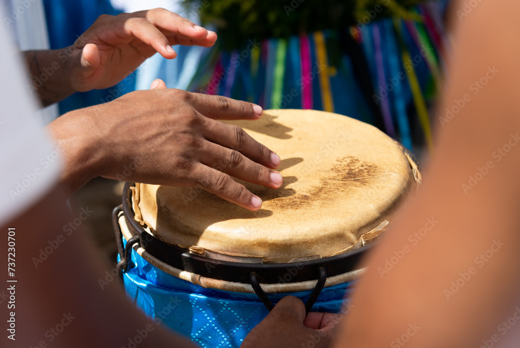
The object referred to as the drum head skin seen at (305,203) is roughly 27.0 cm long.
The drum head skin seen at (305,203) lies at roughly 52.3 cm from the camera.
